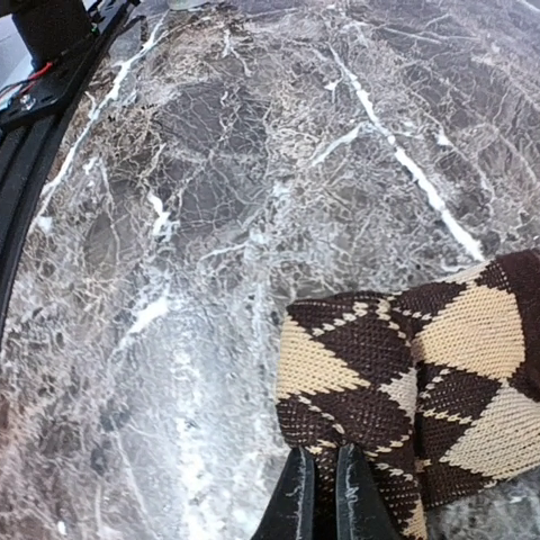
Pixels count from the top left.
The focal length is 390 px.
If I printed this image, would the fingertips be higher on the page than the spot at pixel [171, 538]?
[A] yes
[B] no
A

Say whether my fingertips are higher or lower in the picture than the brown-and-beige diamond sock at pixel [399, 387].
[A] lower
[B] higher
A

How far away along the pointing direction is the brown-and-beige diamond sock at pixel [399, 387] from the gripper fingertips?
0.5 in

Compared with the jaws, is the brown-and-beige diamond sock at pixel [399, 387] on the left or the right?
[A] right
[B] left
A

